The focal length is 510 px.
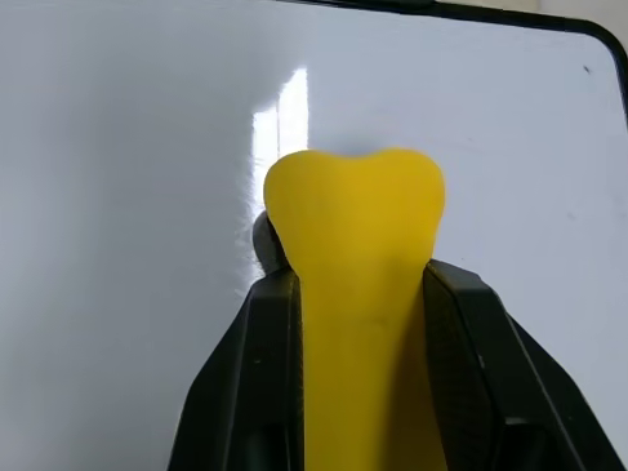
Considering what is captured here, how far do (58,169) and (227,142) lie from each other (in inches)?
1.40

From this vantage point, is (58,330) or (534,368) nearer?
(534,368)

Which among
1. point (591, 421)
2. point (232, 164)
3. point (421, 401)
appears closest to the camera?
point (591, 421)

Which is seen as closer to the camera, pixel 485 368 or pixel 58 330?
pixel 485 368

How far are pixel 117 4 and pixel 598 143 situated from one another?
12.3 centimetres

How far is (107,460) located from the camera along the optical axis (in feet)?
0.307

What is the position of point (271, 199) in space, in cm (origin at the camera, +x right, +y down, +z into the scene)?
(-0.8, -0.7, 9.5)

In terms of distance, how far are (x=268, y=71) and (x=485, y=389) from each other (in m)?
0.086

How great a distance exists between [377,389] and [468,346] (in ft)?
0.080

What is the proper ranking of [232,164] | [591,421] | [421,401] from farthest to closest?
[232,164]
[421,401]
[591,421]

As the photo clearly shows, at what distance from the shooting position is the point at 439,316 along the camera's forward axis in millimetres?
86

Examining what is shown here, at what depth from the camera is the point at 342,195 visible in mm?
96

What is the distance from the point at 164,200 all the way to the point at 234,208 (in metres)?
0.015

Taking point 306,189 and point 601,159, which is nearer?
point 306,189

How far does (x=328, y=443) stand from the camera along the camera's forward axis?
0.088m

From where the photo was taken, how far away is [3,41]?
10.9cm

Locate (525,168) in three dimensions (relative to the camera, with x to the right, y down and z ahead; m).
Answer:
(0.052, -0.016, 0.125)

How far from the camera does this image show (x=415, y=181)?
98mm

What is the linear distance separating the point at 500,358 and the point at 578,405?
0.011 metres

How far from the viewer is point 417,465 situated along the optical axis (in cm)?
8.9

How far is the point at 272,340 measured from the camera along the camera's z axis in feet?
0.240

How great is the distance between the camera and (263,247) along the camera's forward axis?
0.364 ft

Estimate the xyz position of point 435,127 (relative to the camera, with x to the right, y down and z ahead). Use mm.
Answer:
(30, -26, 124)
